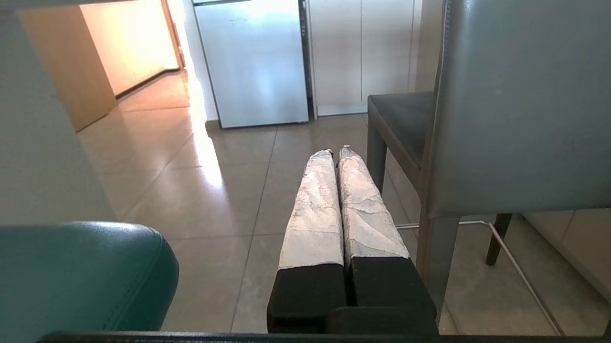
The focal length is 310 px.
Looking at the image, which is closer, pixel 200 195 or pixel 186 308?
pixel 186 308

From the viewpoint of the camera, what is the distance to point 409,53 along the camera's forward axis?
6.416ft

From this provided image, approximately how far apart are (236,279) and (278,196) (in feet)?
1.59

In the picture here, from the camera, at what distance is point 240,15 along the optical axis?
1.80m

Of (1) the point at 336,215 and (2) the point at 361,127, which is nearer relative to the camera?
(1) the point at 336,215

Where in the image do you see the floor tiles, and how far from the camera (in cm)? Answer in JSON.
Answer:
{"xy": [201, 190], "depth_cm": 155.2}

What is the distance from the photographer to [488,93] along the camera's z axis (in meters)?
0.31

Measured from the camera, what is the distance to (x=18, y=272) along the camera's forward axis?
0.812 ft

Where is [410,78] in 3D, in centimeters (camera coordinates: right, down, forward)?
(68.0, -63.3, 203.1)

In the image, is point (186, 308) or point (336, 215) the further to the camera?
point (186, 308)

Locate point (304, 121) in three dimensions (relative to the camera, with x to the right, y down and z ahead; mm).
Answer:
(-15, -369, 2143)

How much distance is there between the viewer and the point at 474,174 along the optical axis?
1.168 ft

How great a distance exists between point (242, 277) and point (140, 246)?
808 millimetres

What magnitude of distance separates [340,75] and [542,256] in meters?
1.48

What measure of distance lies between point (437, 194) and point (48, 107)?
1.09 metres

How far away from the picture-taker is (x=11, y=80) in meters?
0.81

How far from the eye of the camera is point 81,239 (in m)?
0.28

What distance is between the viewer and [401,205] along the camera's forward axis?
131.7cm
